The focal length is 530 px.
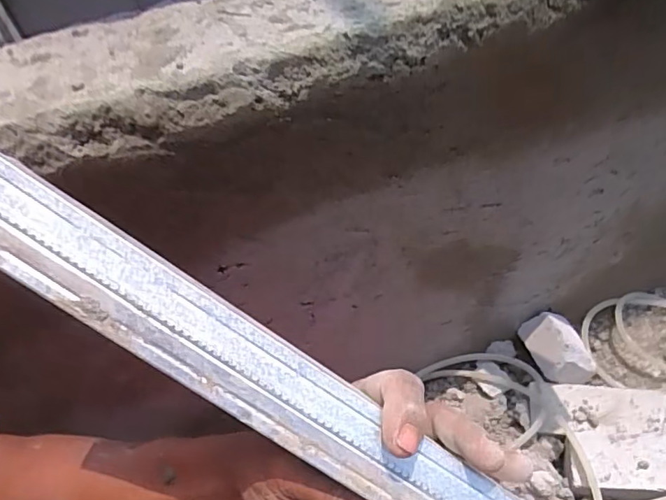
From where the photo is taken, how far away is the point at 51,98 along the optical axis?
1.441ft

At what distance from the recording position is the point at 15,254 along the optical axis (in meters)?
0.224

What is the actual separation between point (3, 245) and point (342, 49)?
0.305m

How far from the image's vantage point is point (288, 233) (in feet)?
1.753

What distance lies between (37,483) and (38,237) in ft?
0.645

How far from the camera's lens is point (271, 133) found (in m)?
0.465

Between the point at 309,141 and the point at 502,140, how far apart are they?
206 mm

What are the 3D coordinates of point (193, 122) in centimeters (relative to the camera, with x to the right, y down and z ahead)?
(-10.3, -9.5, 44.1)

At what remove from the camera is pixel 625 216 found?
0.702 meters

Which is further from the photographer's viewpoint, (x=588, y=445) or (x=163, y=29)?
(x=588, y=445)

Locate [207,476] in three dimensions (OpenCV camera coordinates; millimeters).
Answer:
(-69, 126, 292)

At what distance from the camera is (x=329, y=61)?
44.9cm

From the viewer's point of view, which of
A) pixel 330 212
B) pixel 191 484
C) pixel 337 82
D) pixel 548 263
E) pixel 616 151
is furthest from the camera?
pixel 548 263

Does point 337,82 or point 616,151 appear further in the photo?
point 616,151

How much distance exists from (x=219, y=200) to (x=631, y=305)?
694 millimetres

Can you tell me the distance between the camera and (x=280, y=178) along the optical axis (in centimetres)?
49.4

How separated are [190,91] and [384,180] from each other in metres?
0.190

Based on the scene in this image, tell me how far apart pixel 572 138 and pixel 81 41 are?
0.481 m

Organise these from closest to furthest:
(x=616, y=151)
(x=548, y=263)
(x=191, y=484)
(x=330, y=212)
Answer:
(x=191, y=484), (x=330, y=212), (x=616, y=151), (x=548, y=263)

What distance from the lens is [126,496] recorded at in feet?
1.034

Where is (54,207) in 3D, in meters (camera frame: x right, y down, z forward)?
(-0.107, -0.015, 0.227)

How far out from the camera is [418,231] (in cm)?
59.1

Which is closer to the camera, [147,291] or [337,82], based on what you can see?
[147,291]
